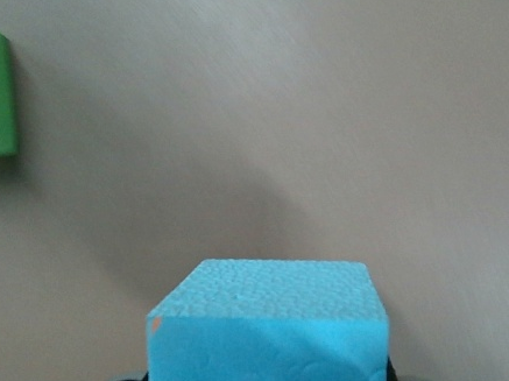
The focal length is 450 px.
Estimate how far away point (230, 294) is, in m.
0.125
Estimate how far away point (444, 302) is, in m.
0.224
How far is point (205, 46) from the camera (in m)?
0.222
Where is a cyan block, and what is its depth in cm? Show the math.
Position in the image: (269, 348)
Edge pixels: (149, 364), (386, 364)
Apparent size = 386 - 149 = 237 px
Actual size ≈ 5.7 cm
Depth = focal length · actual size / apparent size = 450 · 5.7 / 237 = 10.8 cm
